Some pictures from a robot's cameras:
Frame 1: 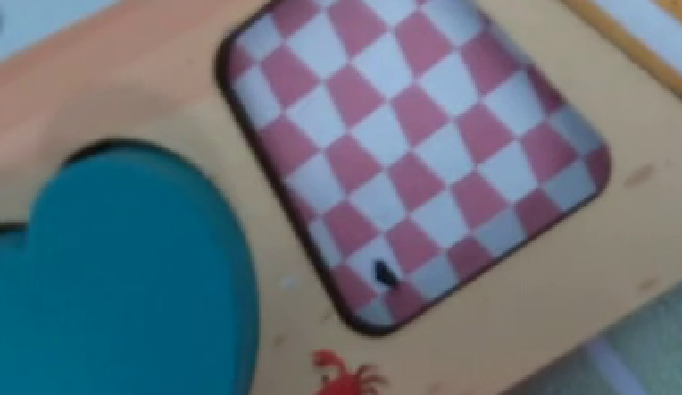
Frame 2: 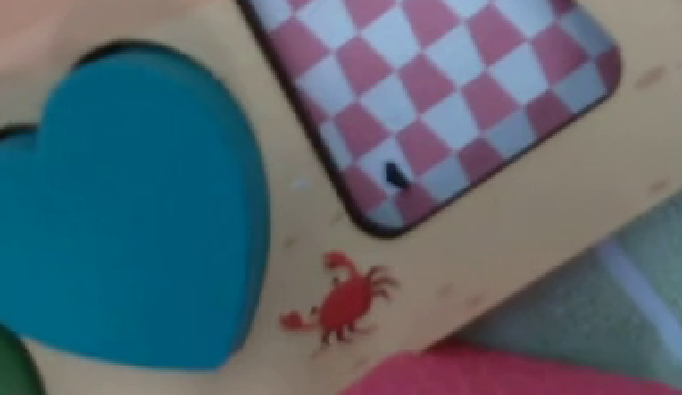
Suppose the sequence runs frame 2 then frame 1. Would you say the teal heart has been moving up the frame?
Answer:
no
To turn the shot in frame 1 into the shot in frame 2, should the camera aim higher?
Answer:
no
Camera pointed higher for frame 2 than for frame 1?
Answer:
no
